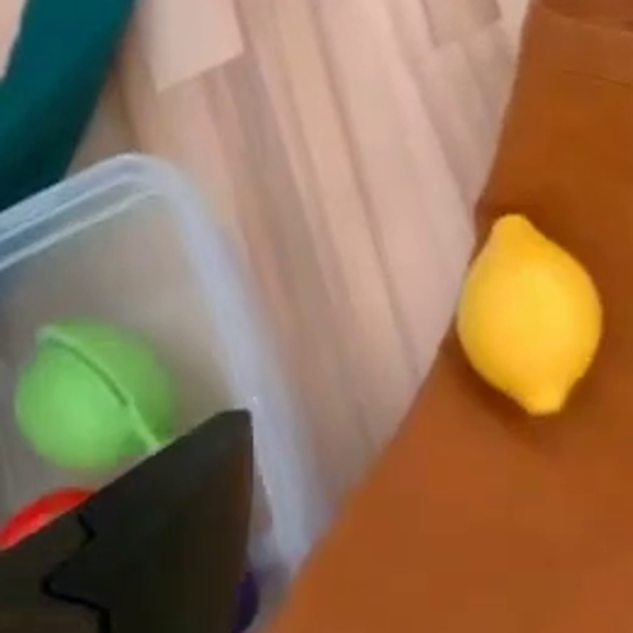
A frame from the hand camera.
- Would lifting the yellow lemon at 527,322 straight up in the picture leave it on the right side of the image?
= yes
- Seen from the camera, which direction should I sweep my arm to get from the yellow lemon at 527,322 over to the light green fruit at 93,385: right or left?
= left
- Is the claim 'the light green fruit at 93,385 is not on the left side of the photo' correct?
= no
